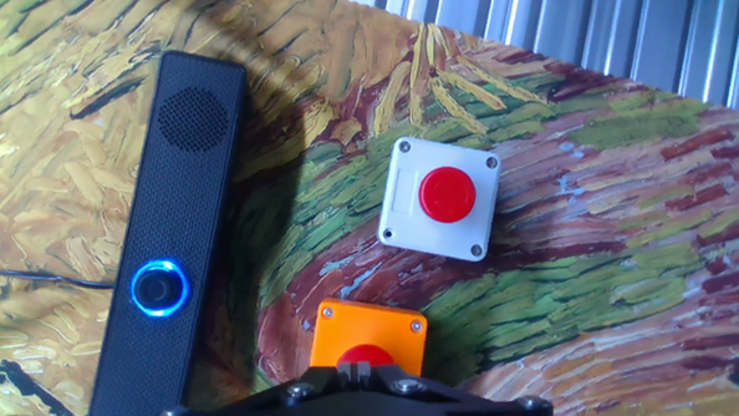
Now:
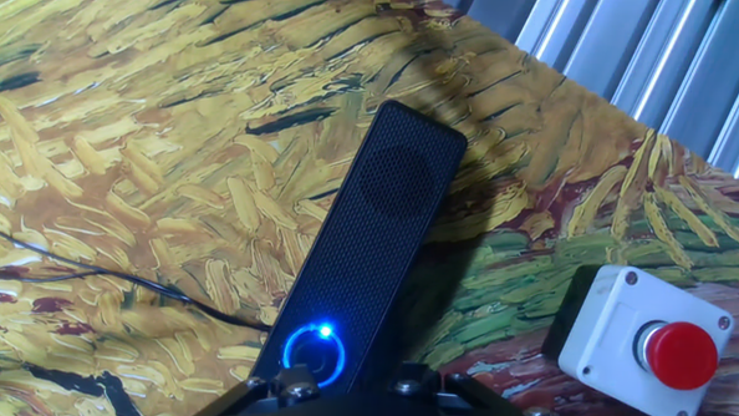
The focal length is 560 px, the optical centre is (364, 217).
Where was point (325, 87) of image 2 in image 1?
[131, 60]
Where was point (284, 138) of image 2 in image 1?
[106, 115]
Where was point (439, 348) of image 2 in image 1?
[290, 259]
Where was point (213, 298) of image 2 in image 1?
[80, 271]
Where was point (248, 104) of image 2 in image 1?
[66, 93]
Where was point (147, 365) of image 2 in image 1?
[38, 344]
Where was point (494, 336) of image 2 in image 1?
[335, 237]
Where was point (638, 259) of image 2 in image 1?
[440, 137]
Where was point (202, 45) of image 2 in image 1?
[13, 54]
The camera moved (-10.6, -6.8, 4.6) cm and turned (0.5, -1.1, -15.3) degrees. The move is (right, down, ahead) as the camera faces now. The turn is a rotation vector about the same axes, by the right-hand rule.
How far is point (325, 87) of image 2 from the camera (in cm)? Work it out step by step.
In image 1: (131, 60)
Lens distortion: small
With the camera's turn undone = (131, 60) rotated by (-0.5, 1.1, 15.3) degrees = (192, 12)
Parallax in x = 192 − 325 = -133 px
Pixels from centre = 192 − 364 = -172 px
Depth = (focal length × move right − pixels from centre × move ahead) ÷ parallax = (560 × (-10.6) − (-172) × 4.6) ÷ (-133) = (-5936 − (-791.2)) ÷ (-133) = -5144.8 ÷ (-133) = 38.7 cm
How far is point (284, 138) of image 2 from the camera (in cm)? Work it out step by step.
In image 1: (106, 115)
Lens distortion: small
With the camera's turn undone = (106, 115) rotated by (-0.5, 1.1, 15.3) degrees = (154, 58)
Parallax in x = 154 − 284 = -130 px
Pixels from centre = 154 − 364 = -210 px
Depth = (focal length × move right − pixels from centre × move ahead) ÷ parallax = (560 × (-10.6) − (-210) × 4.6) ÷ (-130) = (-5936 − (-966)) ÷ (-130) = -4970 ÷ (-130) = 38.2 cm
